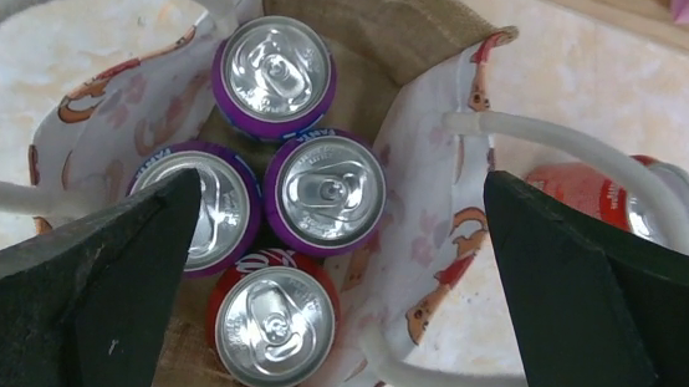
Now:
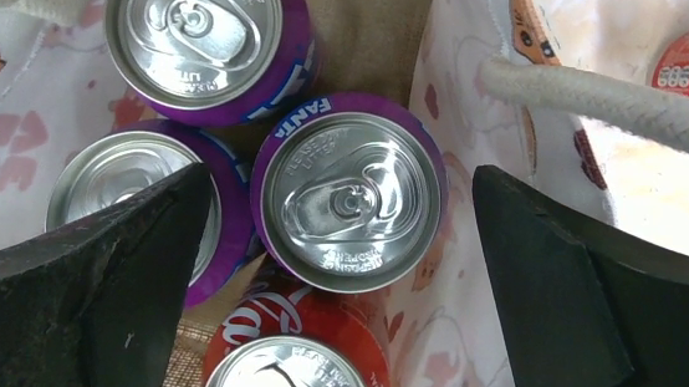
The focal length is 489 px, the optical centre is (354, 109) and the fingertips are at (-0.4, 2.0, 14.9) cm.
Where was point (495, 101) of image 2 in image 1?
[442, 143]
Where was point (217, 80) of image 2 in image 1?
[278, 108]
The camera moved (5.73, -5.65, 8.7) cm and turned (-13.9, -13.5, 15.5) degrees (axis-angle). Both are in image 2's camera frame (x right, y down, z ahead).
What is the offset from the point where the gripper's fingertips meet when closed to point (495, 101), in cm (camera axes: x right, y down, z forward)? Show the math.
In image 1: (442, 143)
Lens distortion: small
Corrected for the turn = (442, 143) rotated by (13.9, 13.5, -15.5) degrees = (561, -22)
Shift in y = -22 - 101 = -123 px
Pixels from centre = -22 - 109 = -131 px
Depth = (focal length · move down - pixels from centre · move ahead) / shift = (489 · (-5.65) - (-131) · 8.7) / (-123) = (-2762.85 - (-1139.7)) / (-123) = -1623.15 / (-123) = 13.2 cm
Right of the camera = (x - centre x) · depth / focal length = (495 - 354) · 13.2 / 489 = 3.8 cm
Down from the camera = (y - centre y) · depth / focal length = (101 - 109) · 13.2 / 489 = -0.2 cm
Offset = (right, down, depth) - fingertips = (3.8, -0.2, 13.2) - (-0.4, 2.0, 14.9) = (4.2, -2.2, -1.7) cm
Between the fingers? no
